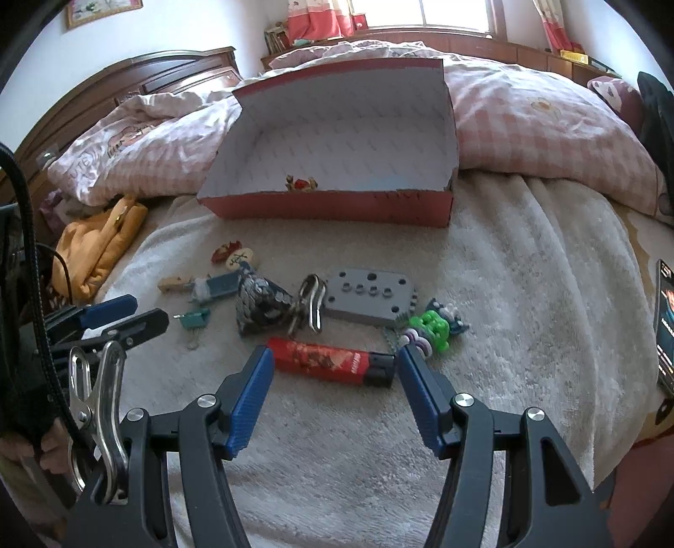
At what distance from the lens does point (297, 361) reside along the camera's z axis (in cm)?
15.2

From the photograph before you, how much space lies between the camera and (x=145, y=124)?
571 millimetres

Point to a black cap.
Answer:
(380, 369)

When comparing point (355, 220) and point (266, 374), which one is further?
point (355, 220)

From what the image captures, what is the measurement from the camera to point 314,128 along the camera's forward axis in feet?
1.025

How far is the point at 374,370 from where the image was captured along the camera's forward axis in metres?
0.138

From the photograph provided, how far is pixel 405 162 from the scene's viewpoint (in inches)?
9.93

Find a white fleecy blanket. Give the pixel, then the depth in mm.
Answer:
(505,295), 162 mm

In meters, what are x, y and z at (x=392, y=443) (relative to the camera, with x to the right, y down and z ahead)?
(0.030, 0.087, 0.119)

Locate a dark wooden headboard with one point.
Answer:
(139, 80)

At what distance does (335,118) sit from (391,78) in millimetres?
107

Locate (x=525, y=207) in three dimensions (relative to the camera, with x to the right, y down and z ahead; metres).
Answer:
(0.182, -0.074, 0.195)

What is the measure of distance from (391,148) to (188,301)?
0.894 feet

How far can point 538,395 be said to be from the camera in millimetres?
110

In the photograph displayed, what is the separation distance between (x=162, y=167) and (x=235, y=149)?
0.204m

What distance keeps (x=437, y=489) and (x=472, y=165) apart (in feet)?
1.016

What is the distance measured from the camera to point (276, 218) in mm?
276

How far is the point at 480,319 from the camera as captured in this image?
156 mm

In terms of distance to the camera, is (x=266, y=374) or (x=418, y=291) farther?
(x=418, y=291)

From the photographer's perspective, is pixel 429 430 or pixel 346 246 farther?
pixel 346 246
